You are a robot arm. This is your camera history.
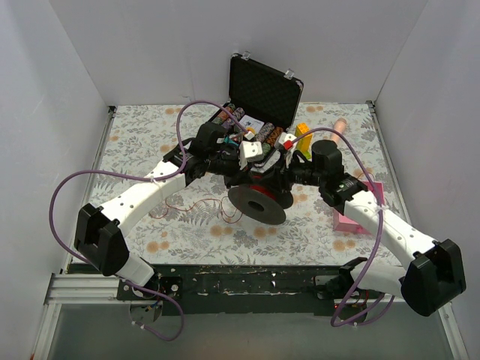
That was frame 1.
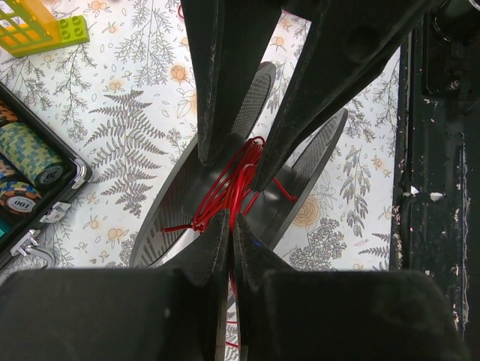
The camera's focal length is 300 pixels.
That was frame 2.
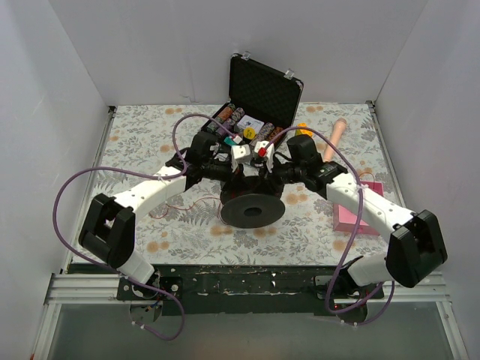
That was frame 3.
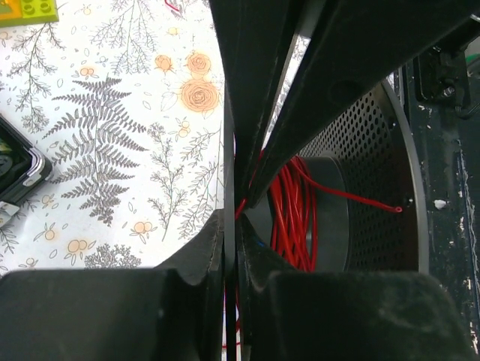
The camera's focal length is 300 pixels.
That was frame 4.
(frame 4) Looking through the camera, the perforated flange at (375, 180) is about 13.0 cm away.
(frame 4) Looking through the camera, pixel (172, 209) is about 28.8 cm away.
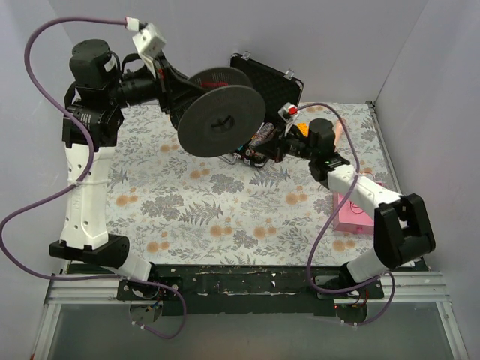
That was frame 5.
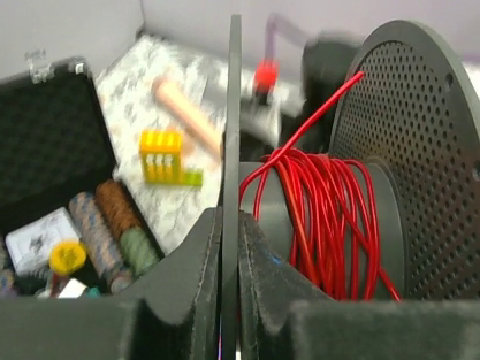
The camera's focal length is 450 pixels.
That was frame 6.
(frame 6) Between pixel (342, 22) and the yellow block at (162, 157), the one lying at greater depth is pixel (342, 22).
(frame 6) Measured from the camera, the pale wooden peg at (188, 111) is 83.5 cm away.
